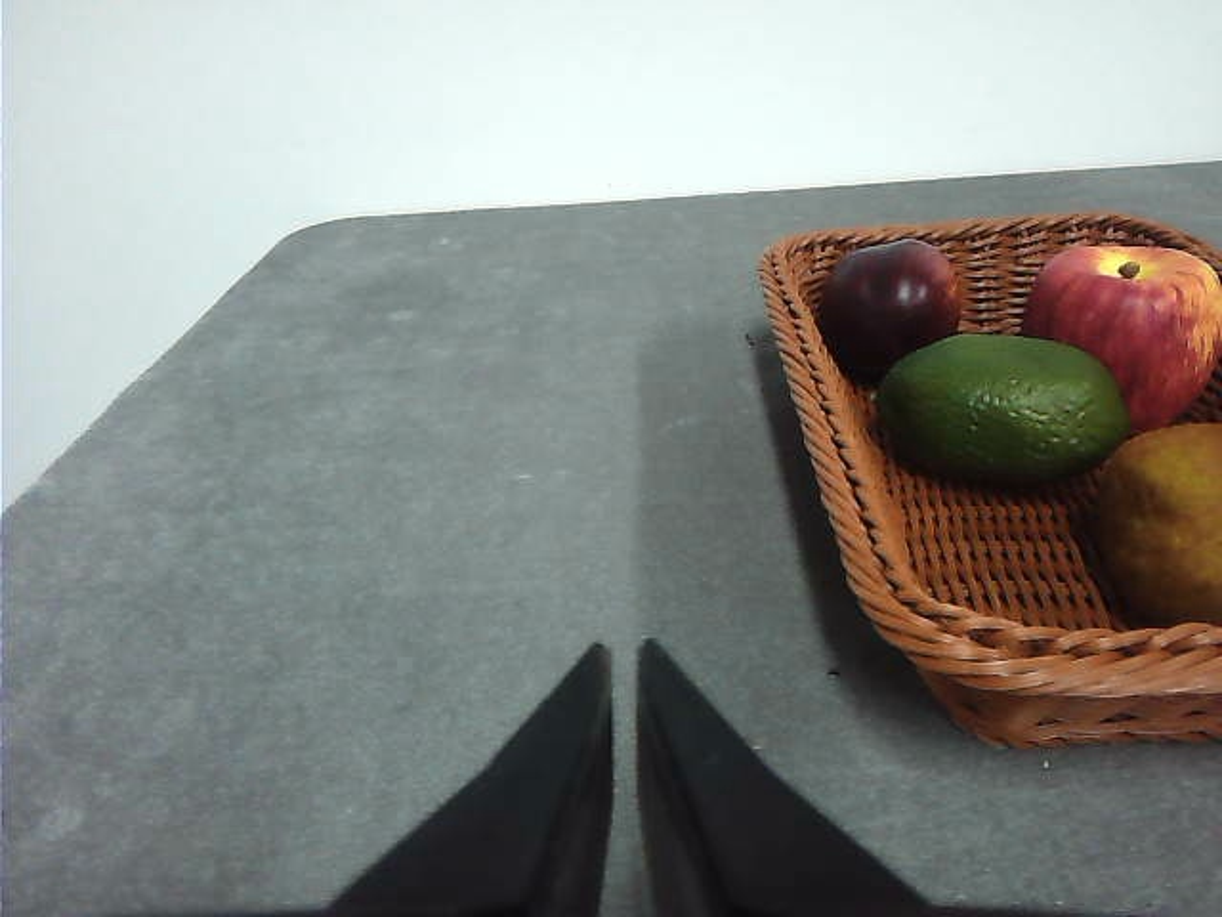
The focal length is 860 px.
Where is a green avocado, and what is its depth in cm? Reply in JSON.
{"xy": [990, 409], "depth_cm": 29.5}
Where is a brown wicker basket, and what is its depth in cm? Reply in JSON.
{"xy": [978, 577], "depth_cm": 28.4}
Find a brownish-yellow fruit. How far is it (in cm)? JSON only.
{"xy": [1159, 482], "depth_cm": 24.9}
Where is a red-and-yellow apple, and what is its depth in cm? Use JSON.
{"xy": [1138, 306], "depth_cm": 31.4}
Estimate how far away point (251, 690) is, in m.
0.28
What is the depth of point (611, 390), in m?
0.44
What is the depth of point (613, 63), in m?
0.66
